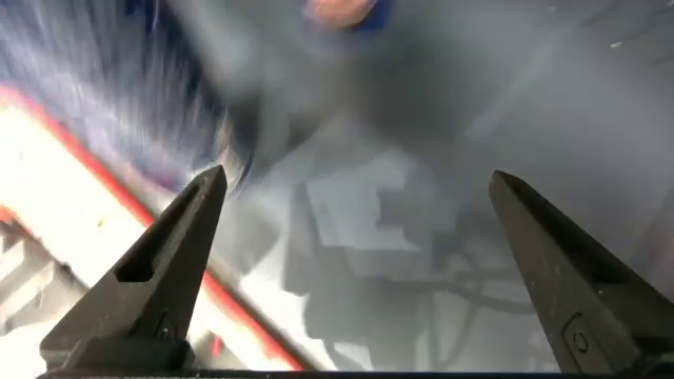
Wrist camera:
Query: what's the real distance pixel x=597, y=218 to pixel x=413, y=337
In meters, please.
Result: 0.142 m
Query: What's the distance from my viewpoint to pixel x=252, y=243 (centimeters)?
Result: 20.6 cm
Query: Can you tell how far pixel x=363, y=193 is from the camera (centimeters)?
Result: 21.8 cm
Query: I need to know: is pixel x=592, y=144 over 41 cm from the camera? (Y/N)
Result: N
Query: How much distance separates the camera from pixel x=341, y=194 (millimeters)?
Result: 217 mm
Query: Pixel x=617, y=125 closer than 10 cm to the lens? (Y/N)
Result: N
